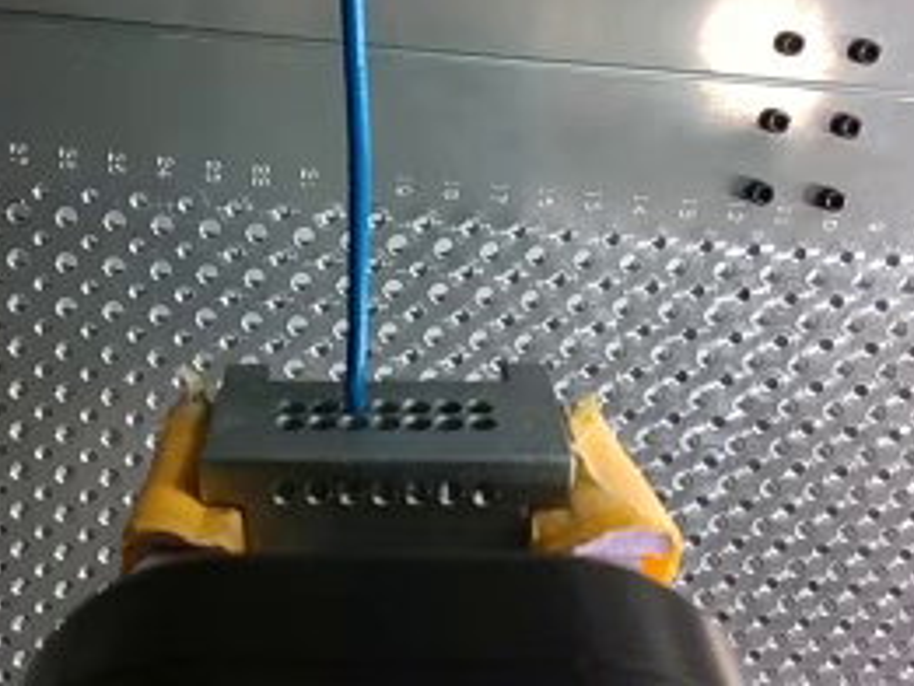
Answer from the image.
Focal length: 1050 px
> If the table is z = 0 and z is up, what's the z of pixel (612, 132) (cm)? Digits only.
0.0
